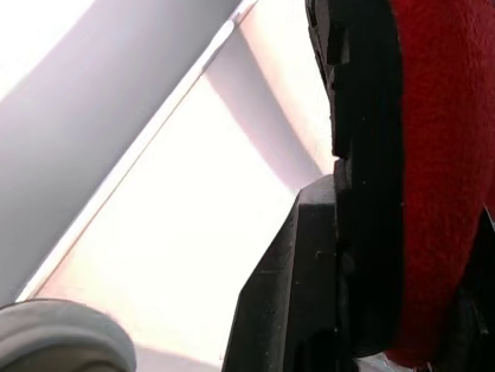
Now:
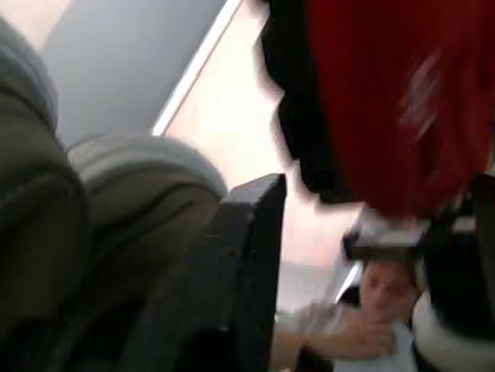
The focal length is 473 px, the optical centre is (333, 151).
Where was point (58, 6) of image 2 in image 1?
out of view
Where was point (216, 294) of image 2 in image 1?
on the gripper
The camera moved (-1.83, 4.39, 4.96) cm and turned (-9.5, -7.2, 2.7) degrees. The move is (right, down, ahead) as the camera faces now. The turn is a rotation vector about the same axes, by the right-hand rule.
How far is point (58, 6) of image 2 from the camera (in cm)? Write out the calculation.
Same point in image 1: out of view, so can't triangulate
Estimated depth ≈ 84.0 cm
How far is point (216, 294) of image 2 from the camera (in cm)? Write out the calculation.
Same point in image 1: it moves with the camera, so can't triangulate
Estimated depth ≈ 6.3 cm
